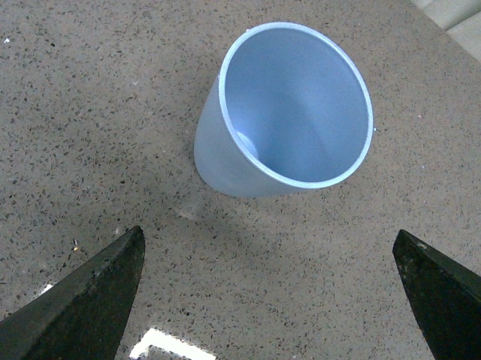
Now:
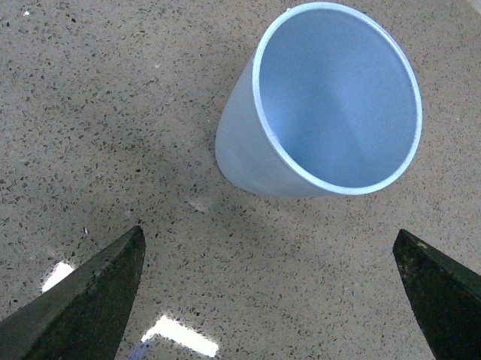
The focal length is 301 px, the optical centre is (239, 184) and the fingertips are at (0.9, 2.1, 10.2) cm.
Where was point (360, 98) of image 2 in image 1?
[320, 103]
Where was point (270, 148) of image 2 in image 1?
[240, 154]
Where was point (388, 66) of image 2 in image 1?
[341, 74]
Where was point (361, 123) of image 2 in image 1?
[323, 125]
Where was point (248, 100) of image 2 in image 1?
[217, 111]
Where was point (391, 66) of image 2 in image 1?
[344, 74]
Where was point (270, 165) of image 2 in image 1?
[242, 168]
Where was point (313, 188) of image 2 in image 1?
[281, 186]
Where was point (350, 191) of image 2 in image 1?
[315, 185]
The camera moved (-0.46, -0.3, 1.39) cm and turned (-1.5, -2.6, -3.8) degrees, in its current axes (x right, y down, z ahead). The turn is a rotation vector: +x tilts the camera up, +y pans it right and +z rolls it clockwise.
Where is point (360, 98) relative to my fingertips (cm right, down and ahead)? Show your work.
Match in image 1: (320, 103)
Lens distortion: small
Corrected for the turn = (320, 103) rotated by (1.5, 2.6, 3.8) degrees = (341, 99)
Shift in x = 341 - 360 = -19 px
Pixels from centre = 341 - 239 = 102 px
Depth = (focal length * move right - pixels from centre * move ahead) / shift = (301 * (-0.46) - 102 * 1.39) / (-19) = (-138.46 - 141.78) / (-19) = -280.24 / (-19) = 14.7 cm
Right of the camera = (x - centre x) * depth / focal length = (360 - 239) * 14.7 / 301 = 5.9 cm
Down from the camera = (y - centre y) * depth / focal length = (98 - 184) * 14.7 / 301 = -4.2 cm
From the fingertips = (right, down, depth) - fingertips = (5.9, -4.2, 14.7) - (0.9, 2.1, 10.2) = (5.0, -6.3, 4.5) cm
If I closed now, would that point be between the fingertips? no
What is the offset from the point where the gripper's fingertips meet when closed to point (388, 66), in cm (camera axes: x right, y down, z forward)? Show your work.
Match in image 1: (341, 74)
Lens distortion: small
Corrected for the turn = (341, 74) rotated by (1.5, 2.6, 3.8) degrees = (365, 71)
Shift in x = 365 - 388 = -23 px
Pixels from centre = 365 - 239 = 126 px
Depth = (focal length * move right - pixels from centre * move ahead) / shift = (301 * (-0.46) - 126 * 1.39) / (-23) = (-138.46 - 175.14) / (-23) = -313.6 / (-23) = 13.6 cm
Right of the camera = (x - centre x) * depth / focal length = (388 - 239) * 13.6 / 301 = 6.7 cm
Down from the camera = (y - centre y) * depth / focal length = (66 - 184) * 13.6 / 301 = -5.3 cm
From the fingertips = (right, down, depth) - fingertips = (6.7, -5.3, 13.6) - (0.9, 2.1, 10.2) = (5.8, -7.4, 3.4) cm
If I closed now, would that point be between the fingertips? no
